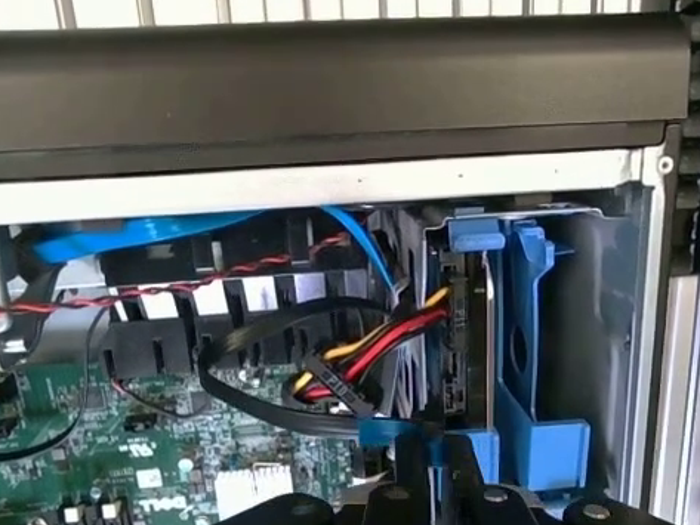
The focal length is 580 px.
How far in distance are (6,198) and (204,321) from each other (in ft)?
0.339

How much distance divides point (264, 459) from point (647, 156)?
0.274 m

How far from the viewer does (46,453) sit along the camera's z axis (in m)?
0.340

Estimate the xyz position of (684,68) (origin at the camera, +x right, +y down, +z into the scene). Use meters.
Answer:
(0.095, -0.055, 0.161)

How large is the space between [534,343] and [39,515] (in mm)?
310

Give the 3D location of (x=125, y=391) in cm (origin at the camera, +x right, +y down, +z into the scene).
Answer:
(-12.0, 6.9, 31.6)

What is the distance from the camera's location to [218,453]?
1.137 ft

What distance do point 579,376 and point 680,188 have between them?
14.7 cm

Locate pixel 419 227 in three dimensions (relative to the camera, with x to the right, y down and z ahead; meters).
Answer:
(0.023, -0.011, 0.190)

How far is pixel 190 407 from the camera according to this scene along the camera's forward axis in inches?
13.36

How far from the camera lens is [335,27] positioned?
16.0 centimetres

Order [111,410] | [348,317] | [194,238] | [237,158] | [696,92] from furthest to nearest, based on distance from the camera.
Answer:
[111,410] > [696,92] > [348,317] > [194,238] > [237,158]

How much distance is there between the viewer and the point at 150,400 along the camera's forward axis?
33.7 cm

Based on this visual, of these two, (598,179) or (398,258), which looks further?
(398,258)

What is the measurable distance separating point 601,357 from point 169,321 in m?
0.175

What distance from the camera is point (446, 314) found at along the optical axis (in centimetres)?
18.1

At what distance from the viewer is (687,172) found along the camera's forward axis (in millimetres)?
308

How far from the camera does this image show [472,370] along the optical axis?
0.644ft

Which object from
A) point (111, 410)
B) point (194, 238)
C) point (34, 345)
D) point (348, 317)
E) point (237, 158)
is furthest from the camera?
point (111, 410)

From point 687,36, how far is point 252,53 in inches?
4.80

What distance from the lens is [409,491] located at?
10.8 centimetres

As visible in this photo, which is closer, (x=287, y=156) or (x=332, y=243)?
(x=287, y=156)

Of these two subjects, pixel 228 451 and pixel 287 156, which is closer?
pixel 287 156
